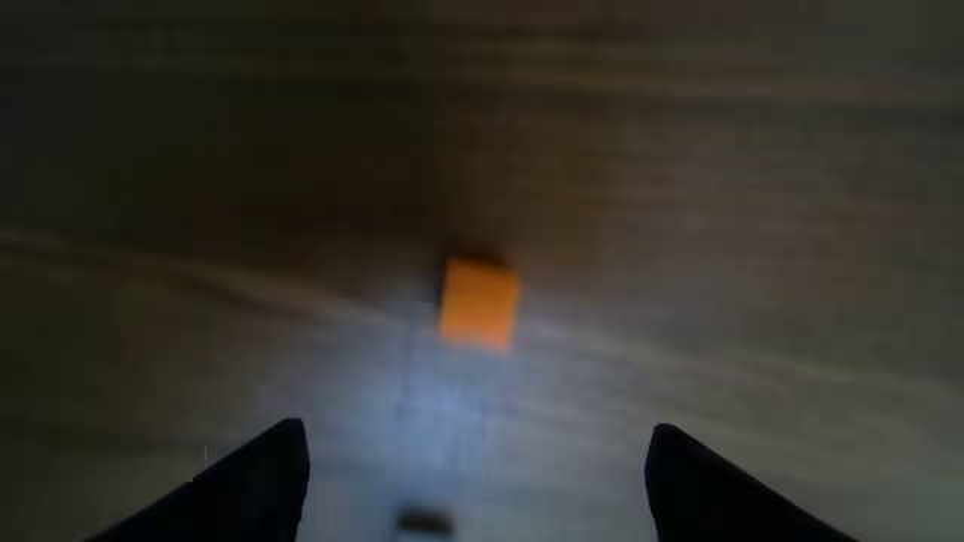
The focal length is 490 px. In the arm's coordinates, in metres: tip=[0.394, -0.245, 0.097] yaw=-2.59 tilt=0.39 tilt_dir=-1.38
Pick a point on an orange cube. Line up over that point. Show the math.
Orange cube: at (481, 303)
Where the gripper would land: (451, 333)
Error right in the image: about 0.009 m
Error up in the image: about 0.017 m
Image right, in the arm's axes = (cos(yaw), sin(yaw)) = (cos(-2.59), sin(-2.59)) = (-0.852, -0.524)
Image up, in the arm's axes = (-sin(yaw), cos(yaw)) = (0.524, -0.852)
Move = error right * image right + error up * image up = 0.009 * (-0.852, -0.524) + 0.017 * (0.524, -0.852) = (0.001, -0.019) m
New position = tip + move = (0.394, -0.245) + (0.001, -0.019) = (0.395, -0.264) m
Length of the move = sqrt(0.001^2 + (-0.019)^2) = 0.019 m
Already lined up (within 0.02 m)? 0.019 < 0.02, so yes
